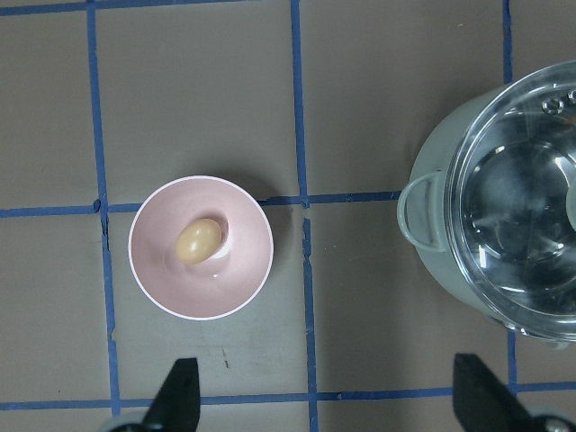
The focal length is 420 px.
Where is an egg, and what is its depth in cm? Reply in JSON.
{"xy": [199, 240], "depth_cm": 45.4}
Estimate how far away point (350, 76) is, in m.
0.484
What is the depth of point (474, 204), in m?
0.448
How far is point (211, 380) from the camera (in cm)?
50.2
